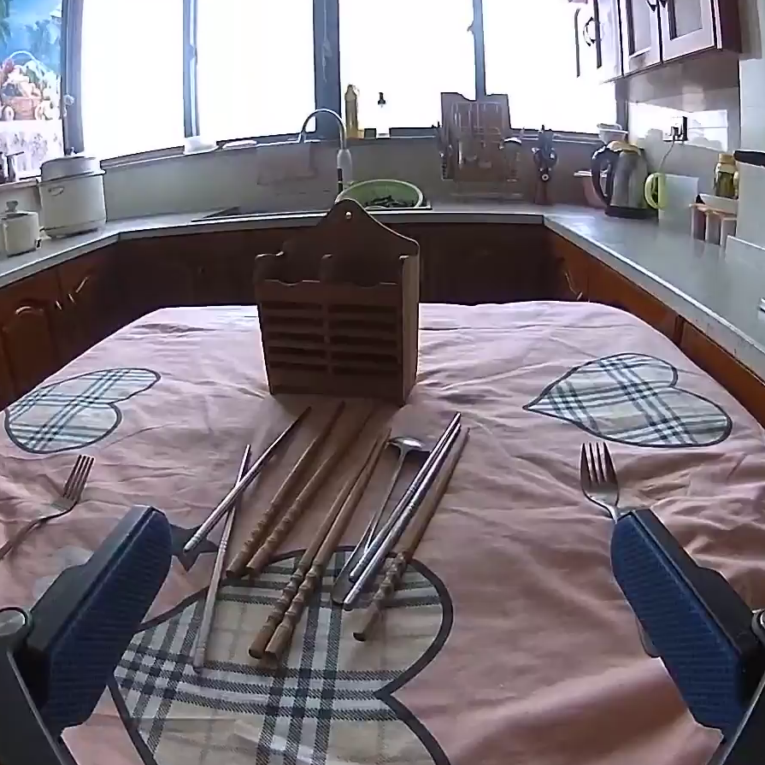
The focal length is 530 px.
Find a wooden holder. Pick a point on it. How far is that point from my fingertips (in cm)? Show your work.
Where the fingertips would meet: at (392, 500), depth ~ 12.9 cm
Wooden holder: at (337, 301), depth ~ 44.8 cm
Forward = object depth - fingertip depth = 44.8 - 12.9 = 31.9 cm
Right of the fingertips ~ -4.4 cm
Down from the fingertips ~ -8.3 cm
Straight-line distance = sqrt(forward**2 + right**2 + down**2) = sqrt(31.9**2 + (-4.4)**2 + (-8.3)**2) = 33.3 cm
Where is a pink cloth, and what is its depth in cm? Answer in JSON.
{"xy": [570, 741], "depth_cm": 16.5}
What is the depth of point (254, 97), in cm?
198.8
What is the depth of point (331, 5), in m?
1.805
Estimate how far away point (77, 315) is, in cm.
137.2
